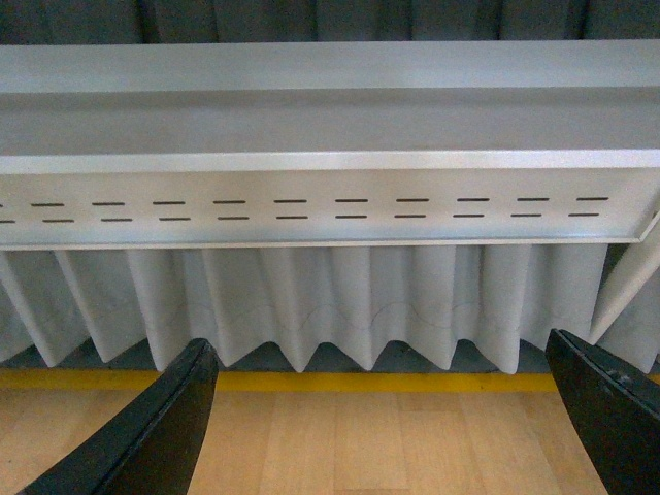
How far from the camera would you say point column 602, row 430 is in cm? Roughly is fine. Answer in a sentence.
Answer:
From where the picture was taken, point column 602, row 430 is about 8 cm away.
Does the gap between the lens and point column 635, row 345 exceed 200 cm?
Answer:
No
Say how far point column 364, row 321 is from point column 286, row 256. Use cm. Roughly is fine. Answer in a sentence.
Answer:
From point column 364, row 321 to point column 286, row 256 it is 18 cm.
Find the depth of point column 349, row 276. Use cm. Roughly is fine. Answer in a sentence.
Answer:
The camera sees point column 349, row 276 at a depth of 72 cm.
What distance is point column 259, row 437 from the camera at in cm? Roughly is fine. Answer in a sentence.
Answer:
Along the camera's viewing axis, point column 259, row 437 is 72 cm out.
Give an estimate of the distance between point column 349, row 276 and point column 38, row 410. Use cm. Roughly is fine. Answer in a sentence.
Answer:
The actual distance between point column 349, row 276 and point column 38, row 410 is close to 65 cm.
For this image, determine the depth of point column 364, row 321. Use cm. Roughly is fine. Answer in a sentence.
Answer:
The depth of point column 364, row 321 is 74 cm.
